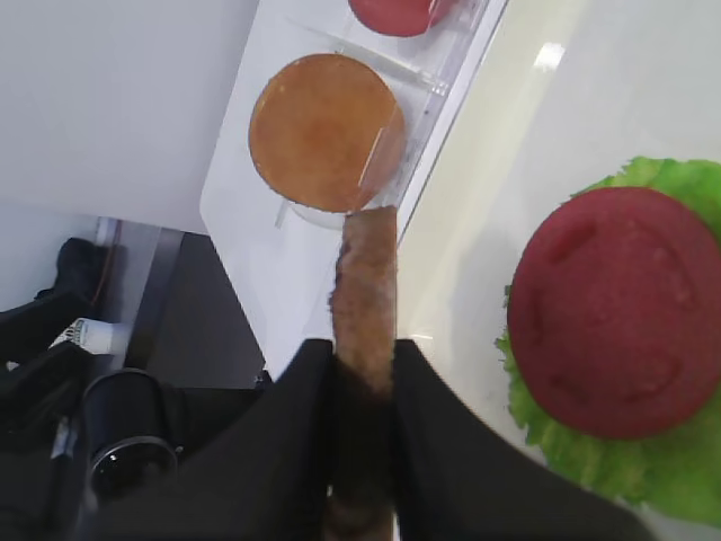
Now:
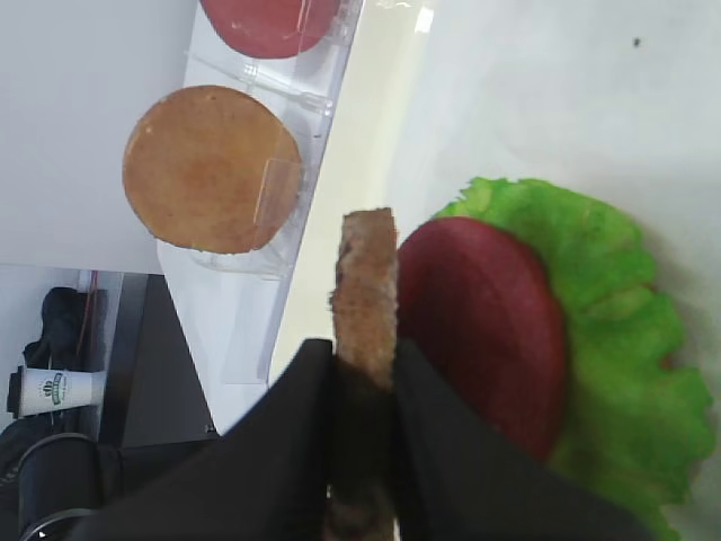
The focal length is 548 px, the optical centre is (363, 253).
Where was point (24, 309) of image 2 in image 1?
[40, 256]
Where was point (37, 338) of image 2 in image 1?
[50, 286]
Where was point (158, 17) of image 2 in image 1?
out of view
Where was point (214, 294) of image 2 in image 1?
[277, 254]
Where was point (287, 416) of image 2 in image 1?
on the gripper
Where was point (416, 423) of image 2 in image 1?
on the gripper
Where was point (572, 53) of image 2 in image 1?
out of view
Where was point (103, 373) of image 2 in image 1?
[126, 325]
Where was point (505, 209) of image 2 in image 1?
[673, 184]
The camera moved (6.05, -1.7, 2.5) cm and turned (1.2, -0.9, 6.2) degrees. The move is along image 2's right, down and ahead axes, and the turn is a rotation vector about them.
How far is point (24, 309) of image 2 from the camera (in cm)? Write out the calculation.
Same point in image 1: (40, 256)
Lens distortion: small
With the camera's turn undone = (40, 256) rotated by (-1.2, 0.9, -6.2) degrees = (54, 302)
Disparity in x = 54 − 24 = 30 px
Pixels from centre = 54 − 363 = -309 px
Depth = (focal length × move right − pixels from centre × move ahead) / disparity = (548 × 6.05 − (-309) × 2.5) / 30 = (3315.4 − (-772.5)) / 30 = 4087.9 / 30 = 136.3 cm
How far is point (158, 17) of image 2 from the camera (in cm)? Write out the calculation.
Same point in image 1: out of view, so can't triangulate
Estimated depth ≈ 68.7 cm
